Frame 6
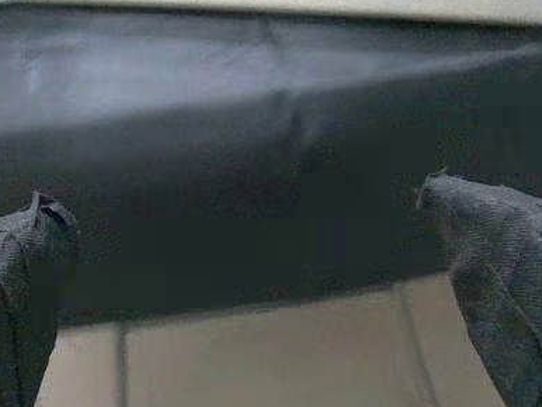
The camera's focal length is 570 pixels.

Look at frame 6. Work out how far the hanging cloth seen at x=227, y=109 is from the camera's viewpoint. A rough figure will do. 0.24 m.
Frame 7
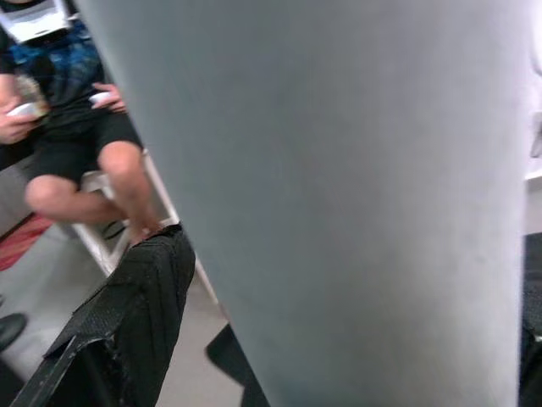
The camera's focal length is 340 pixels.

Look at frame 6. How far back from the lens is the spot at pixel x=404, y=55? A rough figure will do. 0.24 m.
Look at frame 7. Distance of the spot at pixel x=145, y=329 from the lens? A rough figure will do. 0.07 m.
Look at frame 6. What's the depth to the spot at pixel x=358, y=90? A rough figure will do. 0.23 m.
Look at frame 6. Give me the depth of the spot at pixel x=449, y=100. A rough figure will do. 0.23 m.
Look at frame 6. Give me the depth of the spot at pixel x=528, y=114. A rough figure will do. 0.24 m.
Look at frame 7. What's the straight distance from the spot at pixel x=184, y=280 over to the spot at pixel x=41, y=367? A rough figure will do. 0.04 m.
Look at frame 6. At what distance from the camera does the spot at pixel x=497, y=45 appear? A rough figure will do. 0.24 m.
